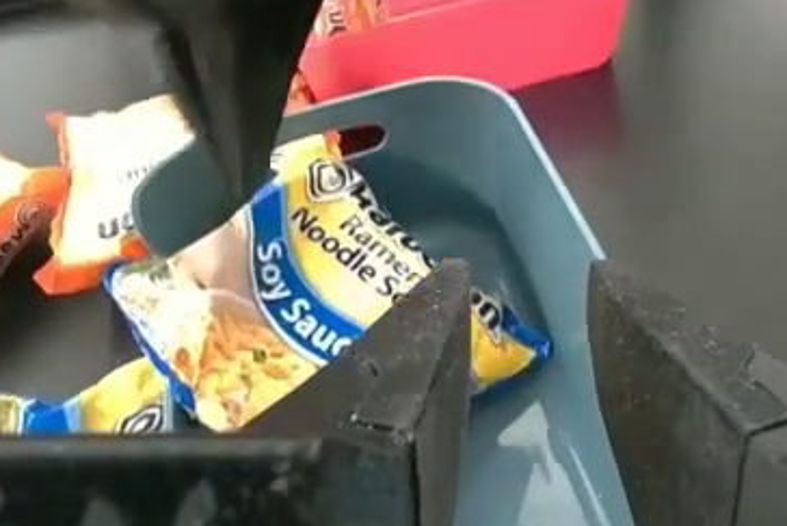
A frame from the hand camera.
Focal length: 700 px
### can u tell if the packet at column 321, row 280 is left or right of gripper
left

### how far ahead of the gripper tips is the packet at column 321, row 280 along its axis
11.2 cm

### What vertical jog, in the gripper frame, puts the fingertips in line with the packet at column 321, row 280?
6.1 cm down

